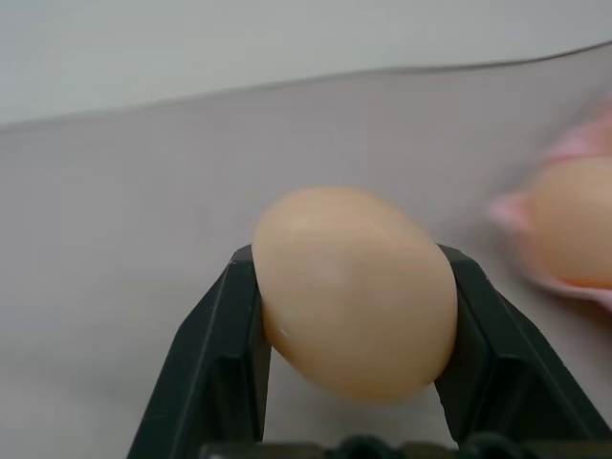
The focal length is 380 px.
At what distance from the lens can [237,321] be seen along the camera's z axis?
64 millimetres

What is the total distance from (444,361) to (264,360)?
1.32 inches

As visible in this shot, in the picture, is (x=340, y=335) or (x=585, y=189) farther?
(x=585, y=189)

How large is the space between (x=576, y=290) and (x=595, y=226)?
0.071 ft

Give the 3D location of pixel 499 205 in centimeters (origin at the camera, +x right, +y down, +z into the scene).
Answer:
(6.2, -0.9, 12.0)

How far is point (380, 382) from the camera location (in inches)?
2.63

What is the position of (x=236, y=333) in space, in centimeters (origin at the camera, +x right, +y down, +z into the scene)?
(-1.2, 1.7, 6.2)

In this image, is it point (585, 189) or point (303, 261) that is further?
point (585, 189)

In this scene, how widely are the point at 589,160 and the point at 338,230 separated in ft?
0.297

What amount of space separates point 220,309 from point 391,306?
0.098 ft

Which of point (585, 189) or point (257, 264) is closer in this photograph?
point (257, 264)

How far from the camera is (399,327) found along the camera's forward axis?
0.066 meters

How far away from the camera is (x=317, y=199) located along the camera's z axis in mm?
77

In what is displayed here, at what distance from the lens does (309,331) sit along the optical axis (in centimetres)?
6.7

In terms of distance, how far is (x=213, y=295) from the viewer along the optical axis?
71mm

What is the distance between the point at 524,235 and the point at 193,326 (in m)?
0.098

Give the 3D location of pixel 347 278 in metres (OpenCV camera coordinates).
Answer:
(0.007, 0.008, 0.067)

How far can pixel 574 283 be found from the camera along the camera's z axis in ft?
0.352

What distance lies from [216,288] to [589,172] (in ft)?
0.343

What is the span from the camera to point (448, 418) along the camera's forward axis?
71 millimetres

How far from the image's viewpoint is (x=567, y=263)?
0.104 metres
